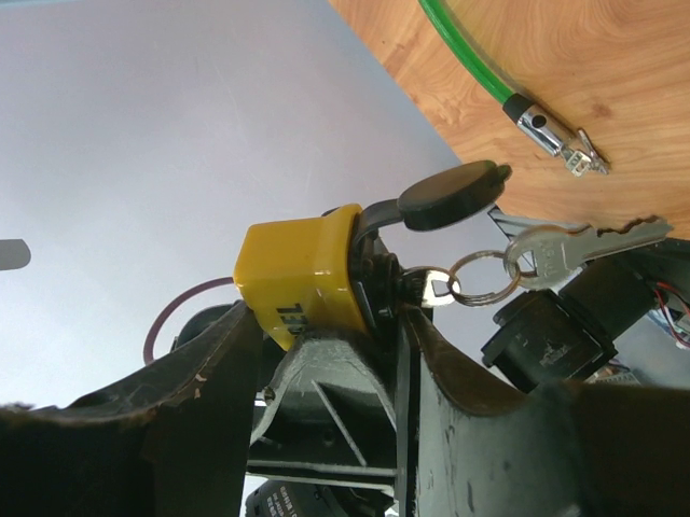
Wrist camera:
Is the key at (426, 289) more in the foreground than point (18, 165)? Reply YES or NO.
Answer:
YES
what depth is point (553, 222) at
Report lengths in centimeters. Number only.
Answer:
51.9
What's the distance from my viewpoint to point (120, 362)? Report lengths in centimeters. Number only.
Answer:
71.8
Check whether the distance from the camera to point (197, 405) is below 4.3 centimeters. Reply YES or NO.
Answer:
NO
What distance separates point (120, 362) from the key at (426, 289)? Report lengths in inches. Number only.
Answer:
27.7
